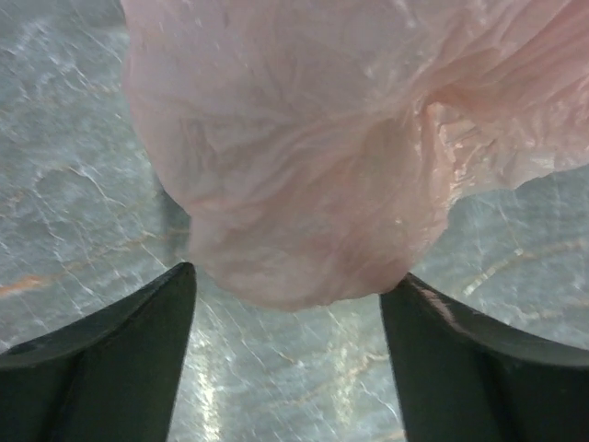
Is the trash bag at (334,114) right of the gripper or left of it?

Right.

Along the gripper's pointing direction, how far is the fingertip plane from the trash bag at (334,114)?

0.8 inches.

